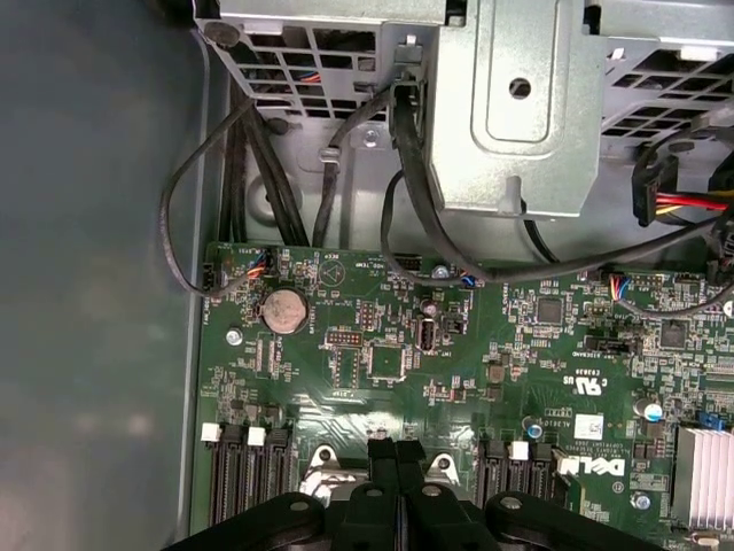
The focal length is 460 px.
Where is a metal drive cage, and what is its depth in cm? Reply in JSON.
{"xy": [515, 103], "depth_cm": 12.9}
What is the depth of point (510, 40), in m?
0.128
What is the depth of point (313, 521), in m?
0.101
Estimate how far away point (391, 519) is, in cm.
9.6
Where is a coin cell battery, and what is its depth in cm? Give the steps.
Location: (284, 311)
Opposite edges: (260, 311), (307, 311)
Span in the image = 307 - 260 = 47 px
True span ≈ 2.2 cm
Depth = focal length · true span / span in the image = 460 · 2.2 / 47 = 21.5 cm
